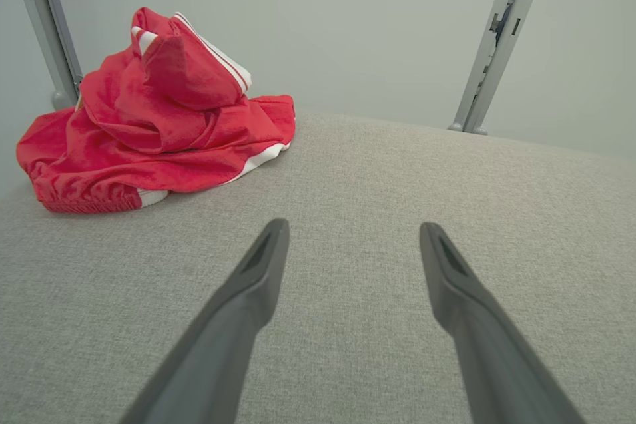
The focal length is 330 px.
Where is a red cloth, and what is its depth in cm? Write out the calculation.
Location: (165, 130)
Opposite edges: (87, 212), (230, 60)
Size in pixels = √((230 - 87)² + (212 - 60)²) = 209 px
Real size ≈ 18.1 cm
Depth = focal length × real size / size in pixels = 330 × 18.1 / 209 = 28.6 cm
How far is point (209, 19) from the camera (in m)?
0.73
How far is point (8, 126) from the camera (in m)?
0.59
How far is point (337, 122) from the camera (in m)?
0.46
